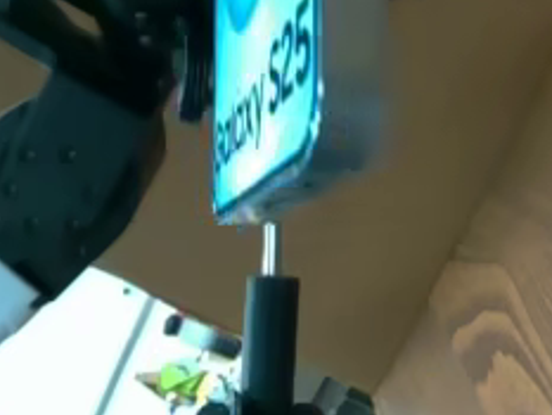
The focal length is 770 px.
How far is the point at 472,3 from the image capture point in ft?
2.691

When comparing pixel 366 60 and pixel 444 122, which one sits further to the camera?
pixel 444 122

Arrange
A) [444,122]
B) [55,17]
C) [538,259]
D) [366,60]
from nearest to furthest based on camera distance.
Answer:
1. [366,60]
2. [55,17]
3. [538,259]
4. [444,122]

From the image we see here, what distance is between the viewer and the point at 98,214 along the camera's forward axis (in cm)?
26.2

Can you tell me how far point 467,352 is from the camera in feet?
2.499

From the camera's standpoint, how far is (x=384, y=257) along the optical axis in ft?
2.968

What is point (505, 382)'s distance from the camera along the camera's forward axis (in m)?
0.671

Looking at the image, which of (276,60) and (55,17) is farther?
(55,17)

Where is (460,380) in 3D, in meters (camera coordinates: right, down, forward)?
(0.177, 0.165, 0.750)

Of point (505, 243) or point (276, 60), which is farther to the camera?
point (505, 243)

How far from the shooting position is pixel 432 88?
2.776ft

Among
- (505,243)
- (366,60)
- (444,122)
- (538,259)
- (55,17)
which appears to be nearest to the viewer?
(366,60)

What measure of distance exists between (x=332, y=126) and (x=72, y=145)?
7.75 inches

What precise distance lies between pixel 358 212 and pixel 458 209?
0.376ft

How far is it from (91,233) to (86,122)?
39 millimetres

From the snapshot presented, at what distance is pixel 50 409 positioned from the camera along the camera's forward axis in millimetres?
3176

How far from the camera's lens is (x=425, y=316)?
896mm

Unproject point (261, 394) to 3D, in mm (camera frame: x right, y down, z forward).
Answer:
(-2, 23, 97)

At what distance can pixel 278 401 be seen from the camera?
0.319 feet

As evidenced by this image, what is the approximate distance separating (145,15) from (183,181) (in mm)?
655

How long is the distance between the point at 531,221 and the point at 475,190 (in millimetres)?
147

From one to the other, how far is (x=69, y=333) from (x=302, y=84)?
317.1cm

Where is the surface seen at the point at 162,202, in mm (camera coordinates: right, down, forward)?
(-128, -6, 868)
